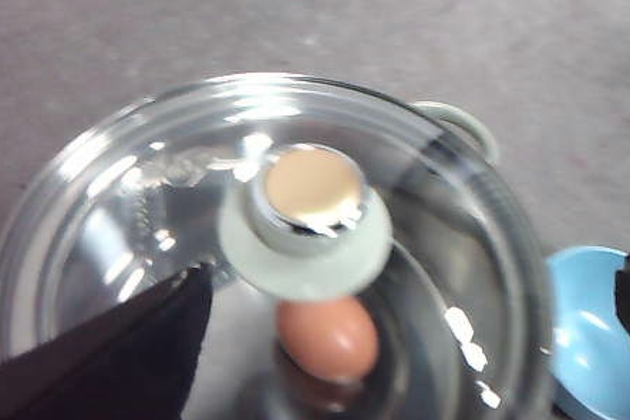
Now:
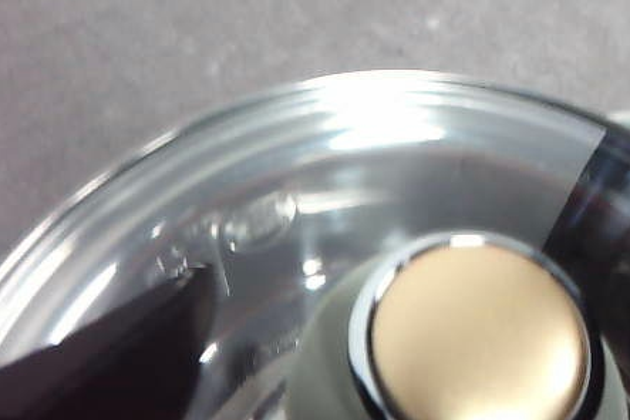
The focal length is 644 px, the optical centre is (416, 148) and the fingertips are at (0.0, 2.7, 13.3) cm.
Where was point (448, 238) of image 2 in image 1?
[297, 147]
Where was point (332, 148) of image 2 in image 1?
[238, 118]
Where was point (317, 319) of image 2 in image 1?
[235, 197]
